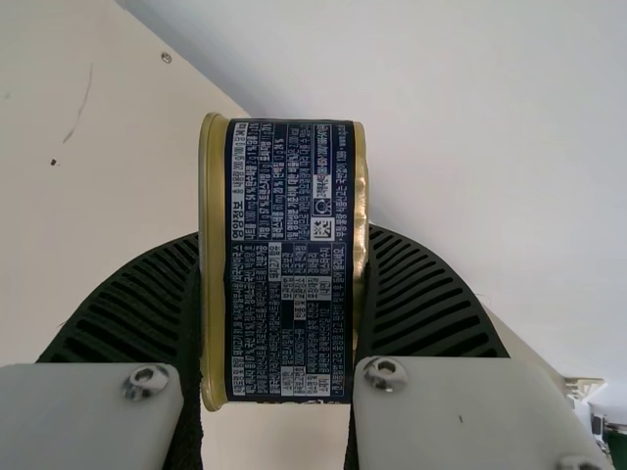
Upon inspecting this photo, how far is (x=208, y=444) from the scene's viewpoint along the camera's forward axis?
473 mm

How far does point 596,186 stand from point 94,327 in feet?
2.623

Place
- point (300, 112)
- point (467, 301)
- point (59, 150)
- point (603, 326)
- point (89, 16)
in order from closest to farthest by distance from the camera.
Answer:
point (467, 301) → point (59, 150) → point (89, 16) → point (300, 112) → point (603, 326)

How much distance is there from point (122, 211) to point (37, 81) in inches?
6.21

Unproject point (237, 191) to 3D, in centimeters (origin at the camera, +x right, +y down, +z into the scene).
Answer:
(-2.1, -1.0, 10.4)

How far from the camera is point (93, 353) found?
78 millimetres

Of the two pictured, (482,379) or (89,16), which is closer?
(482,379)

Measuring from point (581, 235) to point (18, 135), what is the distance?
3.113 feet

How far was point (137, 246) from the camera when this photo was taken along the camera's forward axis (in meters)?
0.449

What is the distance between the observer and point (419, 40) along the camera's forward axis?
20.31 inches

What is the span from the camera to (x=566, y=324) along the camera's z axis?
1162mm

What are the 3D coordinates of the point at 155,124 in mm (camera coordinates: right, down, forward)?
(-206, -135, 494)

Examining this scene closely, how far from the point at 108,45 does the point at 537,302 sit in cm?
116.1

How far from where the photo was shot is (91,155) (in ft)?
1.403

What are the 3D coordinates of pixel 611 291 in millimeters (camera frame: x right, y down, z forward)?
(749, 157, 950)

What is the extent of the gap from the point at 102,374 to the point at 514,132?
67.0 centimetres

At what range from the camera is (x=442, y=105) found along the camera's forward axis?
0.593 meters

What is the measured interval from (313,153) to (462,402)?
0.071m

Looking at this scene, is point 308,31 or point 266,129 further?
point 308,31

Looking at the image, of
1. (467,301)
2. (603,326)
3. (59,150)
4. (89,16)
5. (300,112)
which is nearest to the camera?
(467,301)

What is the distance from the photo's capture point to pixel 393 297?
9.5 cm

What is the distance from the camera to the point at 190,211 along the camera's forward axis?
1.677ft

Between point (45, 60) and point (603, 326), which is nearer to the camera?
point (45, 60)
